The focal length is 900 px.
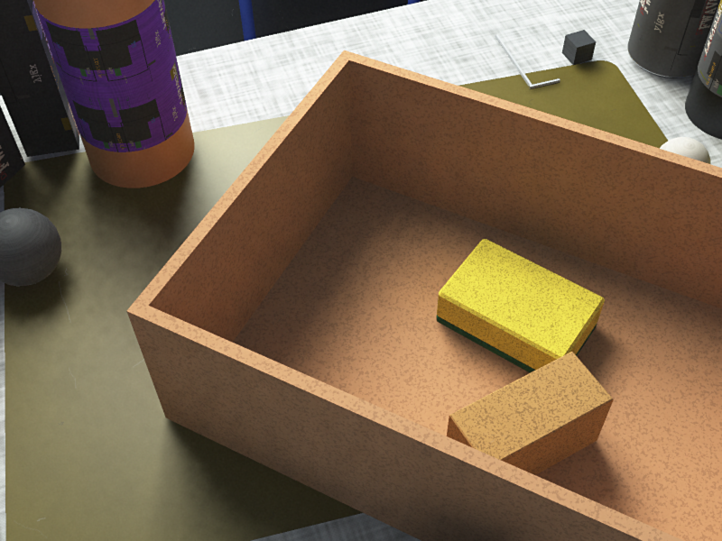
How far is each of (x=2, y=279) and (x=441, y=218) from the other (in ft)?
1.073

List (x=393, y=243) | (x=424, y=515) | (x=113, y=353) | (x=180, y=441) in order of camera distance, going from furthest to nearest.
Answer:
(x=393, y=243)
(x=113, y=353)
(x=180, y=441)
(x=424, y=515)

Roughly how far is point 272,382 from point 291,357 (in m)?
0.140

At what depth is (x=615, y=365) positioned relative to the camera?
0.611m

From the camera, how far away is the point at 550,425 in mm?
524

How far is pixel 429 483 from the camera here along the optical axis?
0.477 meters

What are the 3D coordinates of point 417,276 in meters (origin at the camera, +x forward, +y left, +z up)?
(0.662, -0.042, -0.004)

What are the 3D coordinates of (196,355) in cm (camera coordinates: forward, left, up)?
(49.9, 9.2, -4.8)

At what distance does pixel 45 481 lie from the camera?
1.856ft

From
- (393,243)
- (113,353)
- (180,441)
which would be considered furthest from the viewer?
(393,243)

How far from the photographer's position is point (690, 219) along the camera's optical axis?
0.595m

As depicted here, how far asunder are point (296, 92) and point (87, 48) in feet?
0.733

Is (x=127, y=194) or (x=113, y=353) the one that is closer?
(x=113, y=353)

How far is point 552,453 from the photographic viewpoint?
1.800ft

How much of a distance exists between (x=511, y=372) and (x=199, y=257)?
0.226 meters

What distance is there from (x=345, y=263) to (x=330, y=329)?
0.061 m

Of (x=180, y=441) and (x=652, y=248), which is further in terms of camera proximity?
(x=652, y=248)

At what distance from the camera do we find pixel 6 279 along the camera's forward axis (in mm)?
636

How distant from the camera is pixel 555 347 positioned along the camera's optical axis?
581mm

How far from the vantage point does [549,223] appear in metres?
0.660

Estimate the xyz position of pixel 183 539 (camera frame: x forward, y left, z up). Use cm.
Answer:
(54.1, 10.7, -16.3)

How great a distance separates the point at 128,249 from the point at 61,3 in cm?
18.7
